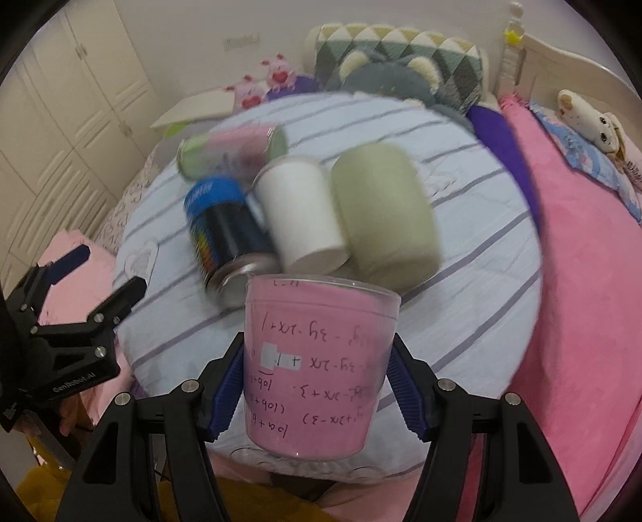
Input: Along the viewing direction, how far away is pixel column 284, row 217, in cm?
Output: 18.0 cm
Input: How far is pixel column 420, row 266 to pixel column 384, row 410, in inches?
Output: 4.1 in
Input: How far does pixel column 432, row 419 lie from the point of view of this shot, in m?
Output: 0.061 m
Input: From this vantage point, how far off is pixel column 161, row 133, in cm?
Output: 114.6 cm
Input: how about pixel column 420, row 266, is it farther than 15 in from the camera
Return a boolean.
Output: false
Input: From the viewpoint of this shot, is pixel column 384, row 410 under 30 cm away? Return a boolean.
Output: true
